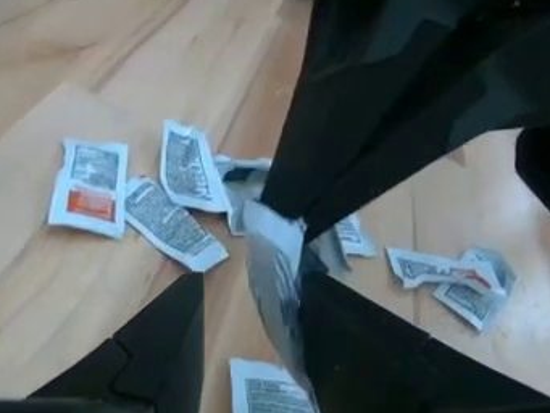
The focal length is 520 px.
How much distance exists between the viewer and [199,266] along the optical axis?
22.9 cm

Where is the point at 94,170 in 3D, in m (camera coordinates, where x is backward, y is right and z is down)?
(-0.244, -0.088, -0.018)

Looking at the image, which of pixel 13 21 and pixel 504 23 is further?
pixel 13 21

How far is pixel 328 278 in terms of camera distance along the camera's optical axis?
104 mm

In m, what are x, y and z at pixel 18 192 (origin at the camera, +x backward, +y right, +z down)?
(-0.220, -0.114, -0.006)

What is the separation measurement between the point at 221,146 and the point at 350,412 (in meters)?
0.23

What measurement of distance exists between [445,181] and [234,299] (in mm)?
205

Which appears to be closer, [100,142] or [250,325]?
[250,325]

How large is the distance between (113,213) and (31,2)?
195 mm

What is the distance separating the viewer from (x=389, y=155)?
114mm

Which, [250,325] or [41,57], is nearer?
[250,325]

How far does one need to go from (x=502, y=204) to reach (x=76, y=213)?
0.948 feet

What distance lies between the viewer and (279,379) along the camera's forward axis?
0.681ft

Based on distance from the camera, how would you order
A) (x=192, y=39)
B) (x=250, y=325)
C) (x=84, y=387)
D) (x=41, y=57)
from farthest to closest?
(x=192, y=39), (x=41, y=57), (x=250, y=325), (x=84, y=387)

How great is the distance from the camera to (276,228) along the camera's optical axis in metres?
0.11

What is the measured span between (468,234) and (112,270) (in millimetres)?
224

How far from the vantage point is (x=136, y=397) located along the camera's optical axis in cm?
5.7

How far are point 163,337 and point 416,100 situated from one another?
73 mm

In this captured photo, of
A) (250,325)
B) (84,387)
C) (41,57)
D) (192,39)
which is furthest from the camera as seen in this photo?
(192,39)

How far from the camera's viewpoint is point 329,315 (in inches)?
3.49

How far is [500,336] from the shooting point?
0.28 meters

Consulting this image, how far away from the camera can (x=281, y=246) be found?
11.0 centimetres

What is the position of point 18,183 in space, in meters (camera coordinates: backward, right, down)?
(-0.223, -0.116, -0.011)
